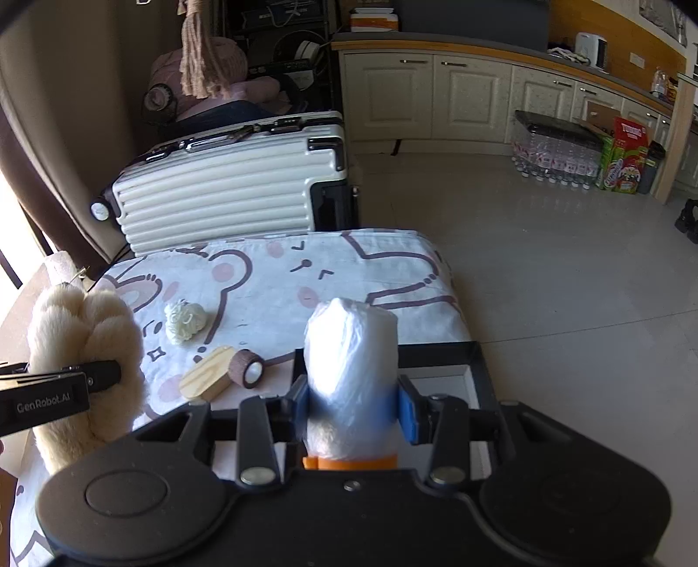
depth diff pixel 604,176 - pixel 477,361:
73.0 cm.
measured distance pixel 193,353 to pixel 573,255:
97.6 cm.
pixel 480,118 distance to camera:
116.9 cm.
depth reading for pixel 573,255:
79.5 cm.
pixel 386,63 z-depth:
101.0 cm.
